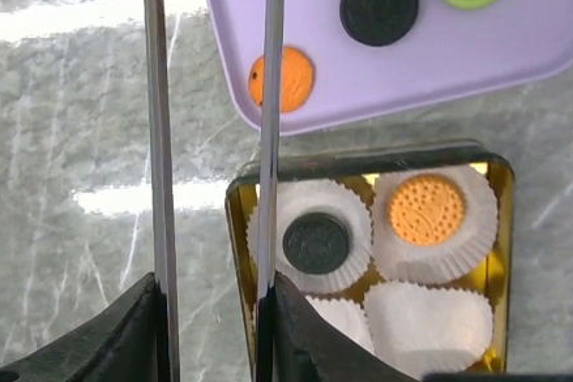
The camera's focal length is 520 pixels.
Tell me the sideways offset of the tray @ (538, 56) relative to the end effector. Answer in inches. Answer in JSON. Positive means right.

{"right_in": 7.4}

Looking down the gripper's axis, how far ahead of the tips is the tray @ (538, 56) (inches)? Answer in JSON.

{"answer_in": 7.7}

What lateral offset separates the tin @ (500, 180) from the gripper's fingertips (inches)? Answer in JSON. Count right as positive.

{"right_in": 6.4}

